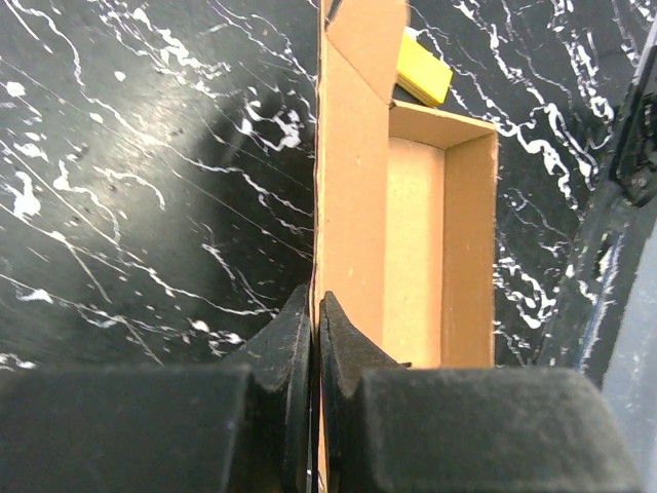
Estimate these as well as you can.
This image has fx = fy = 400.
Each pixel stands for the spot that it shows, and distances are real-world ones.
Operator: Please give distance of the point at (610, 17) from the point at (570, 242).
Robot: roughly 26.1 cm
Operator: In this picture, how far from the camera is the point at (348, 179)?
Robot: 18.0 cm.
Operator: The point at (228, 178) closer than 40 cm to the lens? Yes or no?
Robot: Yes
